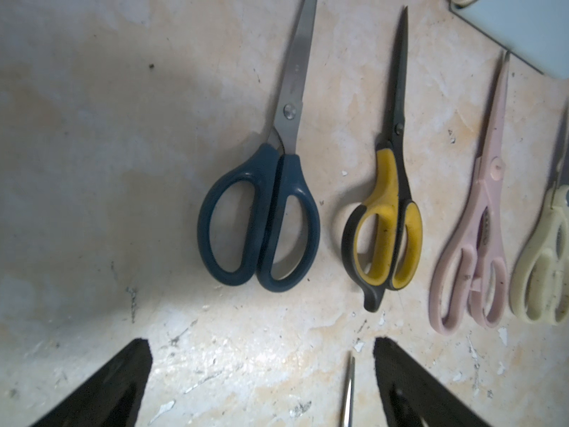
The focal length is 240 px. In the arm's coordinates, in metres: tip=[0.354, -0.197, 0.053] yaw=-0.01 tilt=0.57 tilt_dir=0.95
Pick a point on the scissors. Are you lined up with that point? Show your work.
Scissors: at (271, 171)
Where the gripper would land: (244, 311)
Error right in the image ≈ 0.010 m
Error up in the image ≈ 0.070 m
Image right, in the arm's axes = (cos(yaw), sin(yaw)) = (cos(-0.01), sin(-0.01)) = (1.000, -0.010)
Image up, in the arm's axes = (-sin(yaw), cos(yaw)) = (0.010, 1.000)
Move = error right × image right + error up × image up = 0.010 × (1.000, -0.010) + 0.070 × (0.010, 1.000) = (0.011, 0.070) m
Goal = tip + move = (0.354, -0.197) + (0.011, 0.070) = (0.365, -0.127) m
Distance to move = √(0.011² + 0.070²) = 0.071 m
Lined up (within 0.02 m)? 0.071 ≥ 0.02, so no
